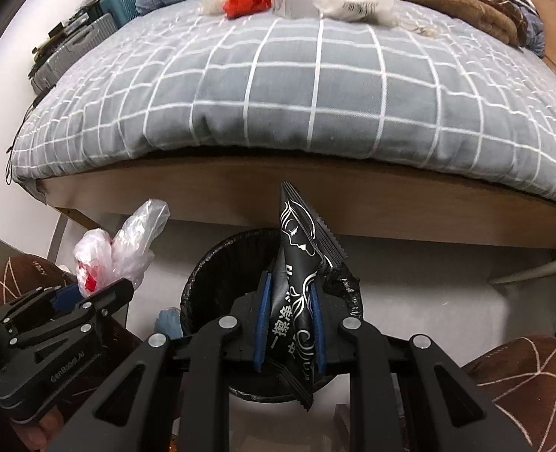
Query: Please report the distance between the lens and pixel x=315, y=190. Report lengths in inches.
Result: 10.1 inches.
Query: How far does pixel x=290, y=297 lie from the point of view of this shot? Report lengths in inches.
Result: 4.0 inches.
Query: Is pixel x=201, y=170 further back in the scene than pixel x=118, y=241? Yes or no?
Result: Yes.
Query: Give the 3D distance separating pixel x=118, y=241 and pixel x=125, y=104. Report lengths in inches.
Result: 5.7 inches.
Query: Which of pixel x=399, y=81 and pixel x=261, y=397 is the camera farther from?
Result: Pixel x=261, y=397.
Query: What's the z-distance of pixel x=125, y=104 from the camera? Report lengths in inches.
Result: 6.9 inches.
